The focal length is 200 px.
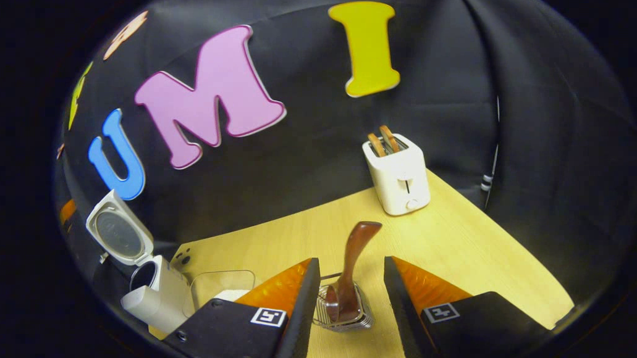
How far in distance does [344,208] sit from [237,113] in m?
0.41

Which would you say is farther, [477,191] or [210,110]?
[477,191]

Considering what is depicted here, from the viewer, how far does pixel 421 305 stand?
0.221 ft

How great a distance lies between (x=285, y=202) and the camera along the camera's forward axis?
627 millimetres

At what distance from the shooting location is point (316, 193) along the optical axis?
24.32 inches

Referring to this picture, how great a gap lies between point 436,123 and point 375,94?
214 mm

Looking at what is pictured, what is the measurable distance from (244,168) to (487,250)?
0.62 meters

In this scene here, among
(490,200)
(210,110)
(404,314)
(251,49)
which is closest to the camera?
(404,314)

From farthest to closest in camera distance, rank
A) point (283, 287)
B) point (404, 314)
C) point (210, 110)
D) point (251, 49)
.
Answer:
point (210, 110) > point (251, 49) > point (283, 287) > point (404, 314)

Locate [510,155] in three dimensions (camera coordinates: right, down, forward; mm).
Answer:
(568, -78, 375)

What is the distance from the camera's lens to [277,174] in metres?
0.56

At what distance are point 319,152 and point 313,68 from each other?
251mm

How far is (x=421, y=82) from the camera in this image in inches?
16.37

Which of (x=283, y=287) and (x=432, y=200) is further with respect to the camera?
(x=432, y=200)

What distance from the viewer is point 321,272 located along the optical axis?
0.39 metres

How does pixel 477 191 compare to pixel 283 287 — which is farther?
pixel 477 191

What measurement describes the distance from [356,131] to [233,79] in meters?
0.35

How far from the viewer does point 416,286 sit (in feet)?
0.28

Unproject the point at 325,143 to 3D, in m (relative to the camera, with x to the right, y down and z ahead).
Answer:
(0.019, -0.108, 0.519)

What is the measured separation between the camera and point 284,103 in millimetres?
426

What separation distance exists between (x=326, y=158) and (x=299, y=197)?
16.9cm

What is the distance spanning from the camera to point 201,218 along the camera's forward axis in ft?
2.04

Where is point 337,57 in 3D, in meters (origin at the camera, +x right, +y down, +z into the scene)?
(0.034, -0.315, 0.370)
